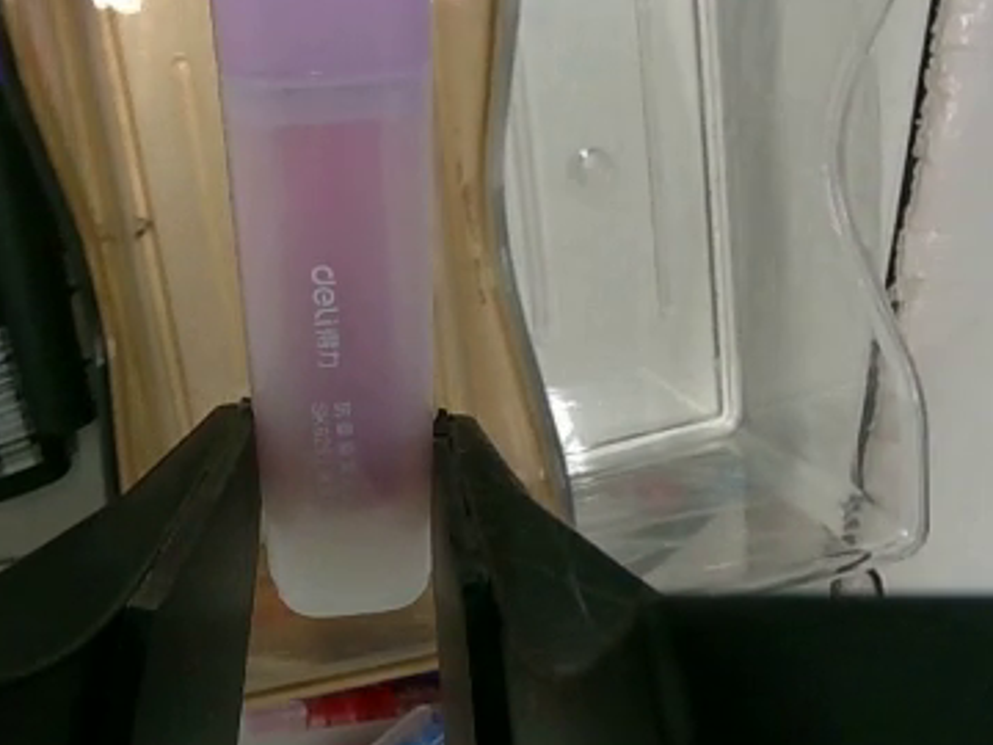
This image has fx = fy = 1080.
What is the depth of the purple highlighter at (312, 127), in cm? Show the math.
True size ≈ 2.3 cm
Edges: (224, 129), (431, 125)
Size in the image = √((431 − 224)² + (129 − 125)²) = 207 px
Depth = focal length × true size / size in the image = 1080 × 2.3 / 207 = 12.0 cm
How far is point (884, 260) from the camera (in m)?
0.274
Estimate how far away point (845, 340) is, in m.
0.278
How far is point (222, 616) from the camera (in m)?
0.112
